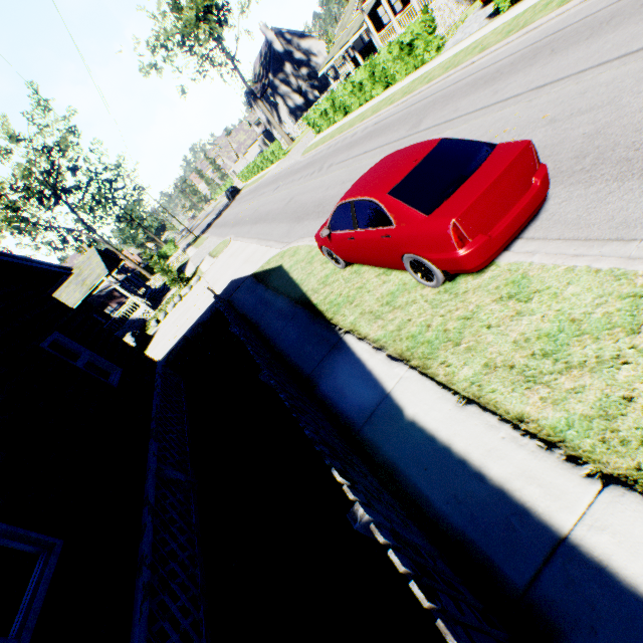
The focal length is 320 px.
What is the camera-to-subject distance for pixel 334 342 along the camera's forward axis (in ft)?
19.5

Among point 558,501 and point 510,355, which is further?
point 510,355

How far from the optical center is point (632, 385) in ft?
8.57

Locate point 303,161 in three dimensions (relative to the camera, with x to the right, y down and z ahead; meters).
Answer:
(-1.36, -12.35, 24.78)

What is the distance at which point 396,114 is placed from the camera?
47.3 ft

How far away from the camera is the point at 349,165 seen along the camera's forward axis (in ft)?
46.4

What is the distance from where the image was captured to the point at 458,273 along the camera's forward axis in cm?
484

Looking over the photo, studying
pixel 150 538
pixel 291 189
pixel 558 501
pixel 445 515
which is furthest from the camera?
pixel 291 189

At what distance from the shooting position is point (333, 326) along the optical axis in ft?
20.7

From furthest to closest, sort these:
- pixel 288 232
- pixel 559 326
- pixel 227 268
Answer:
1. pixel 227 268
2. pixel 288 232
3. pixel 559 326

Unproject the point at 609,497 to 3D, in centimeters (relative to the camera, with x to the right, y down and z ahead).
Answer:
(206, 126, 230)

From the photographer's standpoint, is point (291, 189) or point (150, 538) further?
point (291, 189)

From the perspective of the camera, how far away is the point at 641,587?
197cm

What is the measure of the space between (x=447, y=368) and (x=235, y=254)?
54.2 ft

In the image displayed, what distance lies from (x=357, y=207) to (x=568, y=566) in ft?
16.1

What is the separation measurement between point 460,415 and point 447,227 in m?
2.19

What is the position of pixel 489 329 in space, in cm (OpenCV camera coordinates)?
(202, 9, 386)

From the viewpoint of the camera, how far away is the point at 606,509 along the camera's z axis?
89.5 inches

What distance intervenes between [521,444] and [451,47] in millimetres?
18766

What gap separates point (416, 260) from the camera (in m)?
4.78

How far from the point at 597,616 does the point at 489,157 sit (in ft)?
15.0

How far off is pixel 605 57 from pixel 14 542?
37.5 ft

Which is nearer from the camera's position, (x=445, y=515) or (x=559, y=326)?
(x=445, y=515)
